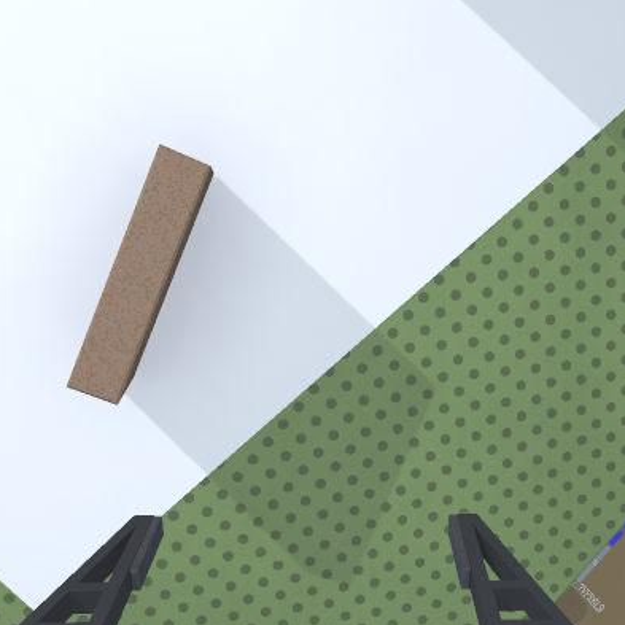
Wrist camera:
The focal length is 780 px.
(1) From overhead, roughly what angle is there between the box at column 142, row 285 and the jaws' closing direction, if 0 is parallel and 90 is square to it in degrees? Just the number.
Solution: 67
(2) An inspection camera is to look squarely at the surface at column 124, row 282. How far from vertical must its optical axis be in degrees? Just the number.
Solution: 0
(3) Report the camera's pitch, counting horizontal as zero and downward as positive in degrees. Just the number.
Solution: 81
